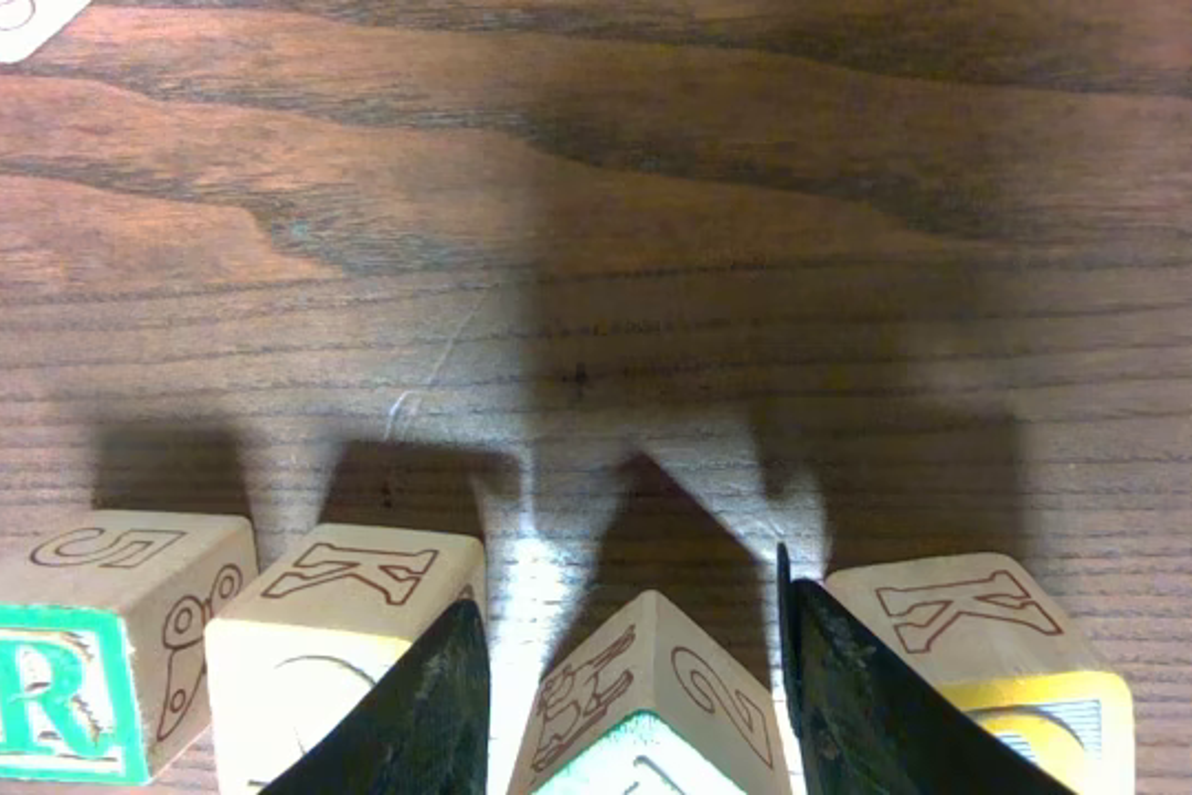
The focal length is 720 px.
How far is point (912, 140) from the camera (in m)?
0.099
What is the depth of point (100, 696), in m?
0.095
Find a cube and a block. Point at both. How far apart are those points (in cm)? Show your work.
Cube: at (318, 628), depth ≈ 9.0 cm
Block: at (652, 721), depth ≈ 8.6 cm
Gap in the image plane ≈ 4.3 cm
Depth gap = 9.0 − 8.6 = 0.4 cm
Straight-line distance = √(gap in the image plane² + depth gap²) = √(4.3² + 0.4²) = 4.3 cm
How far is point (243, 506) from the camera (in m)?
0.120
